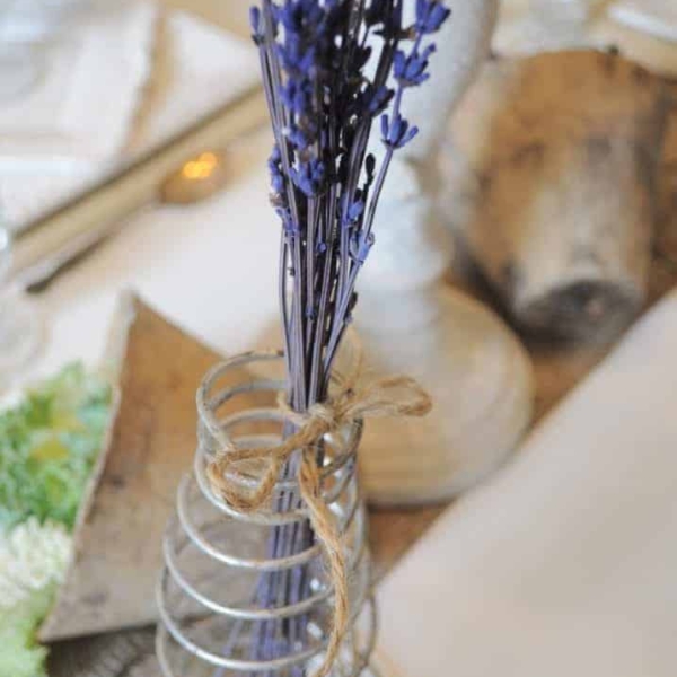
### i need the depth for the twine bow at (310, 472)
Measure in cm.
44.4 cm

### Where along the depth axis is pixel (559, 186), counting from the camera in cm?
66.2 cm

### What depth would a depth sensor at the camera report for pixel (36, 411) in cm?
58.9 cm

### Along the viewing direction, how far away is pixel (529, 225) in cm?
66.4 cm

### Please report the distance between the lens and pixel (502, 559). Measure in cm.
58.4 cm

